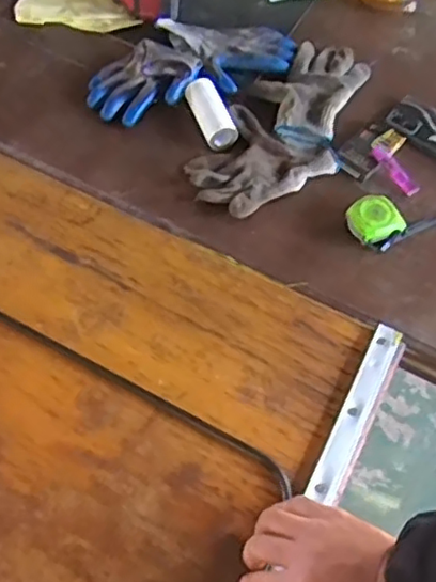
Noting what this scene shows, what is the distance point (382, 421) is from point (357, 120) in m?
0.786

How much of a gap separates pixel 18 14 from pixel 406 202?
0.649m

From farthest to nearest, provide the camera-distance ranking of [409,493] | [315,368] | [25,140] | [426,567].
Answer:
1. [409,493]
2. [25,140]
3. [315,368]
4. [426,567]

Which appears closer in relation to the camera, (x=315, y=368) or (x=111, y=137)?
(x=315, y=368)

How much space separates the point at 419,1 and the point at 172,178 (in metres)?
0.549

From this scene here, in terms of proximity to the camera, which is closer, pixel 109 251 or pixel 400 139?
pixel 109 251

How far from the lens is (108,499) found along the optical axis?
654mm

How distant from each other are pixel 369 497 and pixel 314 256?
805 mm

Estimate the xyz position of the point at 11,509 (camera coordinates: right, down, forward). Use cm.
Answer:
(-20.1, 21.3, 64.4)

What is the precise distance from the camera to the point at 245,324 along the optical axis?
76.7 centimetres

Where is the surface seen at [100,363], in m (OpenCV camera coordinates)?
(-0.128, 0.080, 0.728)

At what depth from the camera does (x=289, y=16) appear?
1.085 metres

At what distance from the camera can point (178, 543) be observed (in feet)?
2.088

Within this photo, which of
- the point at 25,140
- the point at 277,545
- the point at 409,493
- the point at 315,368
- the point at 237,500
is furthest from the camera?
the point at 409,493

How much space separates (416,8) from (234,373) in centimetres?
72.1

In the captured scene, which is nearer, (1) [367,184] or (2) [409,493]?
(1) [367,184]

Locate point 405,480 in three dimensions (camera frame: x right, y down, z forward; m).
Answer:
(0.401, 0.405, 1.455)

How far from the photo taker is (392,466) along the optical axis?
1465mm

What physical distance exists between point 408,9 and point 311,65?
24.7 cm

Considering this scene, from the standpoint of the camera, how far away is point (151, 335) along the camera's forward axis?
75.3 centimetres

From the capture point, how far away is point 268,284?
2.604ft

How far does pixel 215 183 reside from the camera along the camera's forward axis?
33.04 inches

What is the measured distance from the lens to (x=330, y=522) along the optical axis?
0.578 metres
